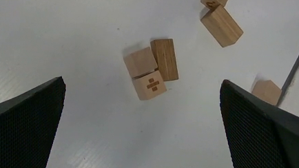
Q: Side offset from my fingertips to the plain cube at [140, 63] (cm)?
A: Probably 1.0 cm left.
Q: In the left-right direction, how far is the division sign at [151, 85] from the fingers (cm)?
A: 0.4 cm right, approximately.
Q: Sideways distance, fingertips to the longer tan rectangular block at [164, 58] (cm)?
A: From here, 2.3 cm right.
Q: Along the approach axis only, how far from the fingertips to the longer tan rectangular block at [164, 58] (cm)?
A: 15.3 cm ahead.
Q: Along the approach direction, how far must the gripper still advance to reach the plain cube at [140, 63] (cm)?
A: Looks like 13.0 cm.
